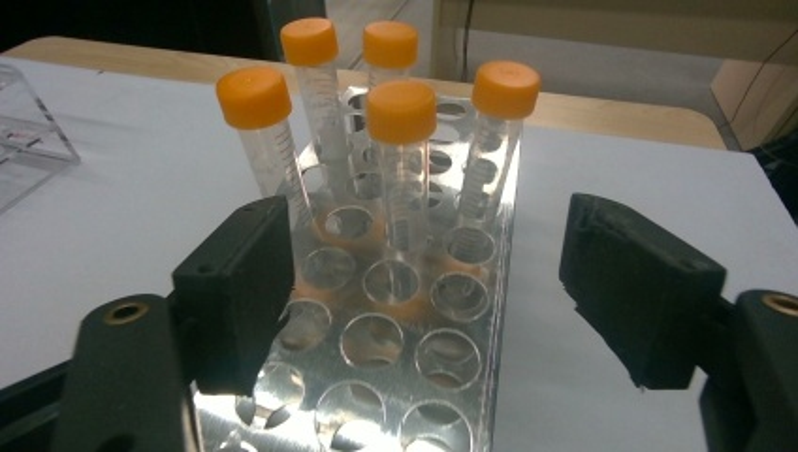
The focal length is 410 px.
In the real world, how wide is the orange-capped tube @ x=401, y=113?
around 20 mm

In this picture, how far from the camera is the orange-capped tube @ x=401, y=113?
around 116 mm

